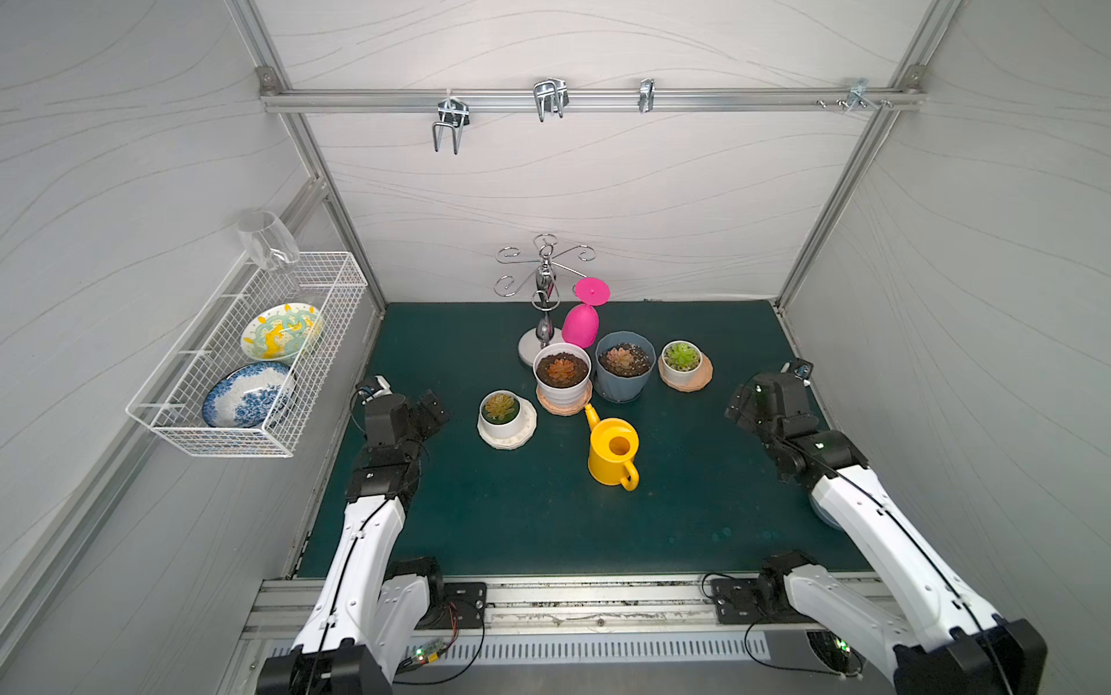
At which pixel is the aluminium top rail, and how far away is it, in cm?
(313, 102), 80.3 cm
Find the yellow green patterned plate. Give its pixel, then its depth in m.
(284, 331), 0.724 m
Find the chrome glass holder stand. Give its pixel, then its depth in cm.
(546, 297), 95.2 cm
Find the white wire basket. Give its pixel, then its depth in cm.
(242, 381), 63.3 cm
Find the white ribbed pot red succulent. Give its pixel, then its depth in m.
(562, 369), 0.958 m
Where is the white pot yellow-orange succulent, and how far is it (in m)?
(501, 412), 0.921 m
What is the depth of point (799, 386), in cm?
59.2
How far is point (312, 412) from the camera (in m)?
0.644
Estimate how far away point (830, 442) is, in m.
0.552
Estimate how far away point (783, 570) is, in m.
0.651
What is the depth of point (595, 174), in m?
0.963
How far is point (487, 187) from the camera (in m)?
0.997
